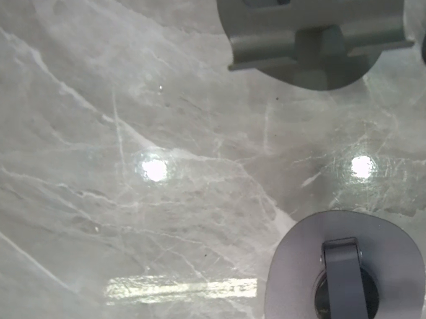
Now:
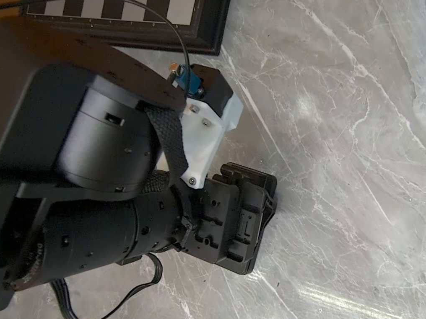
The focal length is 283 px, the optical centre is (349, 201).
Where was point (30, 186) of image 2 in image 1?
moved
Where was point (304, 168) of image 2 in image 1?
out of view
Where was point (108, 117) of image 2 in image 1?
out of view
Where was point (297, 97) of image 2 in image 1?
out of view
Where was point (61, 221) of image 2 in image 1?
moved
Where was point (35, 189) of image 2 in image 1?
moved
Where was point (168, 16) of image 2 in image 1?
out of view
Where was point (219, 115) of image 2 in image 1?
out of view
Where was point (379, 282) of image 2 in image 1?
out of view
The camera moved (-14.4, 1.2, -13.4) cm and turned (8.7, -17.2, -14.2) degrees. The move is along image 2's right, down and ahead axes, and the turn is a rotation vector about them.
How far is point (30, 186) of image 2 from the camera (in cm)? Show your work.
Match in image 1: it moved, so can't triangulate
Depth by eye ≈ 12.4 cm
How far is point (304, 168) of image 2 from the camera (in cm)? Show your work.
Match in image 1: out of view, so can't triangulate
Depth by eye ≈ 33.0 cm
